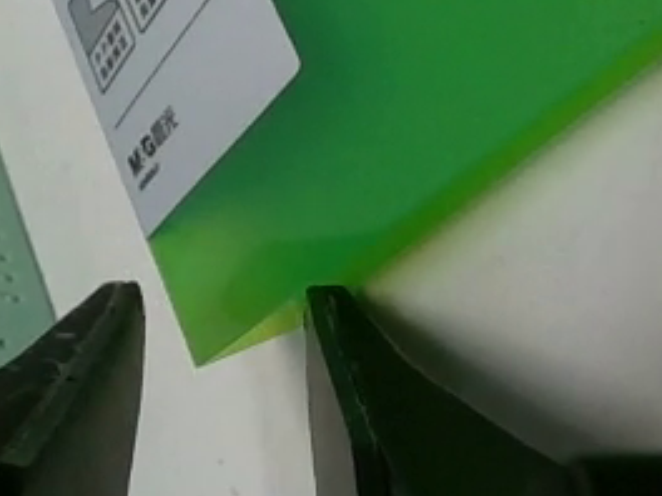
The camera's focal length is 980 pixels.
Query: Tell me the distance between the camera and the point at (467, 3).
1: 7 centimetres 2: 11 centimetres
Result: 2: 11 centimetres
Query: Straight-line distance, the point at (467, 3) to the point at (189, 214)?
1: 5 centimetres 2: 7 centimetres 3: 3 centimetres 4: 2 centimetres
Result: 2: 7 centimetres
Query: Which of the point at (18, 304) and the point at (189, 214) is at the front, depth-wise?
1: the point at (189, 214) 2: the point at (18, 304)
Result: 1: the point at (189, 214)
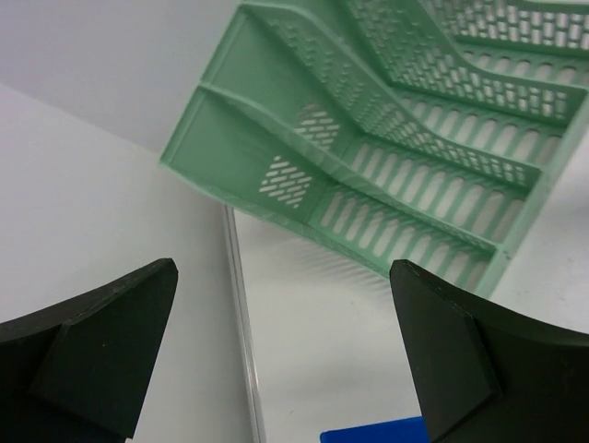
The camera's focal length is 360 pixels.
Query: Tell me the distance between the camera and the point at (472, 124).
1: 11 centimetres 2: 45 centimetres 3: 88 centimetres 4: 22 centimetres
Result: 2: 45 centimetres
Query: Straight-line distance, the point at (394, 101) to the point at (77, 182)?
1: 47 centimetres 2: 29 centimetres
Result: 1: 47 centimetres
Query: Which of the point at (139, 296) and the point at (77, 182) is at the front, depth-wise?
1: the point at (77, 182) 2: the point at (139, 296)
Result: 2: the point at (139, 296)
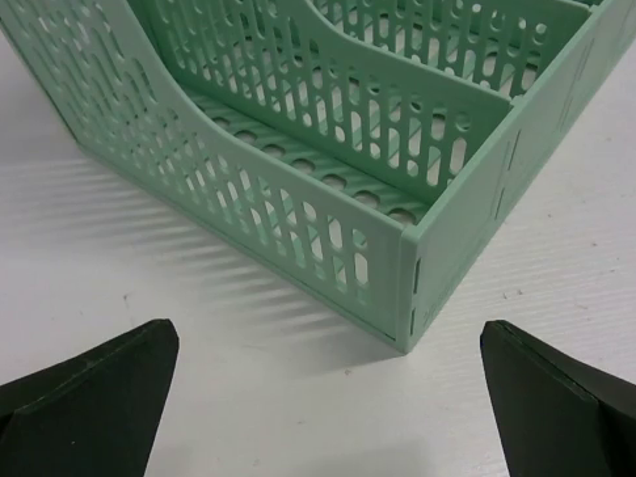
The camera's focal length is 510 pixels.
Query: Tell me the distance between the camera and the point at (121, 8).
1: 5 centimetres 2: 10 centimetres 3: 19 centimetres 4: 3 centimetres
Result: 3: 19 centimetres
Query: Straight-line distance, the point at (332, 439) to the point at (331, 113)?
1: 17 centimetres 2: 28 centimetres 3: 10 centimetres
Result: 1: 17 centimetres
Query: Which of the point at (93, 376) and the point at (310, 60) is at the front, depth-wise?
1: the point at (93, 376) 2: the point at (310, 60)
Result: 1: the point at (93, 376)
